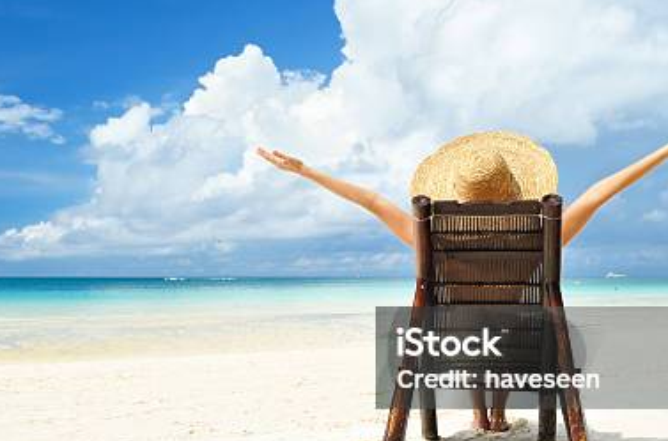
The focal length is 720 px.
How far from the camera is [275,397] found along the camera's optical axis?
8482 mm

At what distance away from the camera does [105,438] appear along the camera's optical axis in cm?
630

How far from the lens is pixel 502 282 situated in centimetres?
437

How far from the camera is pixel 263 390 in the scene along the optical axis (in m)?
9.01

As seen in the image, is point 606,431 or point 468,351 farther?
point 606,431

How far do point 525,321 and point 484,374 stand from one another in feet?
1.29

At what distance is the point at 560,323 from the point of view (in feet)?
13.9

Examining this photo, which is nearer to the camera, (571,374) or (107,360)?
(571,374)

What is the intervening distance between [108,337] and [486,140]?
584 inches

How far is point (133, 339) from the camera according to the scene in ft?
57.5

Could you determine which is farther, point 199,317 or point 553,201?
point 199,317

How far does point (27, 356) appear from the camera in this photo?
1388 cm

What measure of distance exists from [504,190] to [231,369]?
7.55 meters

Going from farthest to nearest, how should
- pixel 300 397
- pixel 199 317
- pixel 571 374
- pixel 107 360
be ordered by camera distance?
pixel 199 317
pixel 107 360
pixel 300 397
pixel 571 374

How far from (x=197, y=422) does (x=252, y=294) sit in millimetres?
46210

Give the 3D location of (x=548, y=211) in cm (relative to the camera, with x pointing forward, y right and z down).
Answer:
(415, 119, -5)

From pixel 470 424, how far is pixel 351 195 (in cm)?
240

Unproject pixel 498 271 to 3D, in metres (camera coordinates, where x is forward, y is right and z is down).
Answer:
(4.36, 0.97, 0.31)

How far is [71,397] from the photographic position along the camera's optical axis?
335 inches

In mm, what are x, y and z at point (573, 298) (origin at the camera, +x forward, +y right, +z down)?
(42967, 13752, 4548)

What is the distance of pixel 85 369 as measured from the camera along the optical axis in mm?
11041

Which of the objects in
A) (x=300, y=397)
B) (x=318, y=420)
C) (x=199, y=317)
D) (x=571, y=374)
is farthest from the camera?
(x=199, y=317)

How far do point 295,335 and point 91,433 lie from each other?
12313 millimetres
